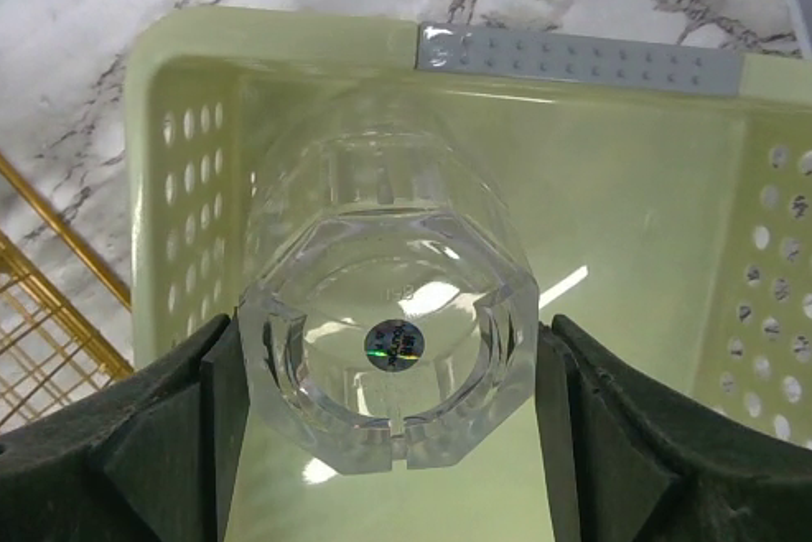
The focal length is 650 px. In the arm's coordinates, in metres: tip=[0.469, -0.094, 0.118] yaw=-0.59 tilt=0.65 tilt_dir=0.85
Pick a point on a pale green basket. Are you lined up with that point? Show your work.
Pale green basket: at (746, 233)
Spot straight below the gripper: (399, 329)
Gap right in the image ≈ 0.137 m
Gap up in the image ≈ 0.000 m
Image right, in the arm's axes = (cos(yaw), sin(yaw)) = (cos(-0.59), sin(-0.59)) = (0.831, -0.556)
Image up, in the arm's axes = (-sin(yaw), cos(yaw)) = (0.556, 0.831)
Move = gap right × image right + gap up × image up = 0.137 × (0.831, -0.556) + 0.000 × (0.556, 0.831) = (0.114, -0.076) m
Target = tip + move = (0.469, -0.094) + (0.114, -0.076) = (0.583, -0.170) m
Distance to move = √(0.114² + (-0.076)²) = 0.137 m
Lined up (within 0.02 m)? 0.137 ≥ 0.02, so no
